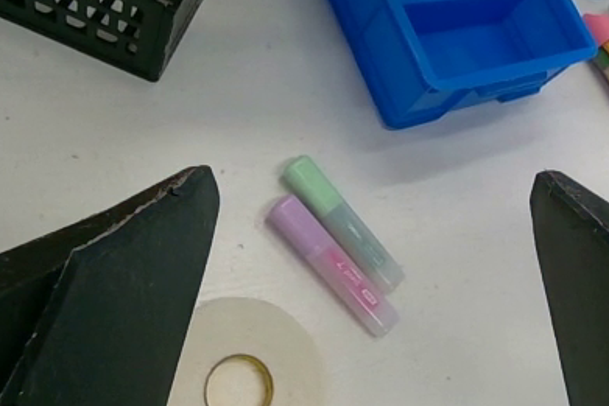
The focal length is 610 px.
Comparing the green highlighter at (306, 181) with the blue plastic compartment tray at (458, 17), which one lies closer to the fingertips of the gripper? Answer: green highlighter
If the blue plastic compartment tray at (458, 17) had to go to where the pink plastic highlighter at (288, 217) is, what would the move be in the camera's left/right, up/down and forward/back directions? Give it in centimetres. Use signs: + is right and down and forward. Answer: -13.4, 16.2, -15.5
